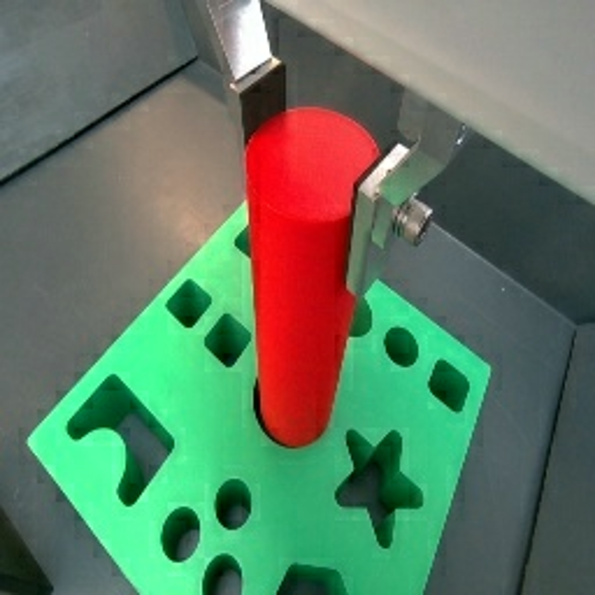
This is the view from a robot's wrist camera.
The estimated distance from the surface at x=575, y=338 to the surface at x=233, y=380 is 34.3 centimetres.
The surface at x=105, y=84 appears at a camera distance of 44.5 centimetres.
Checking the surface at x=140, y=98 against the surface at x=575, y=338, the farther from the camera turns out to be the surface at x=140, y=98.
